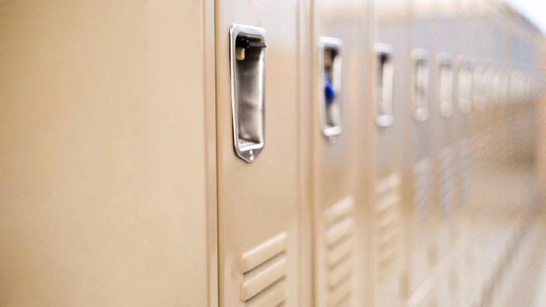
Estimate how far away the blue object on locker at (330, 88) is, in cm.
153.9
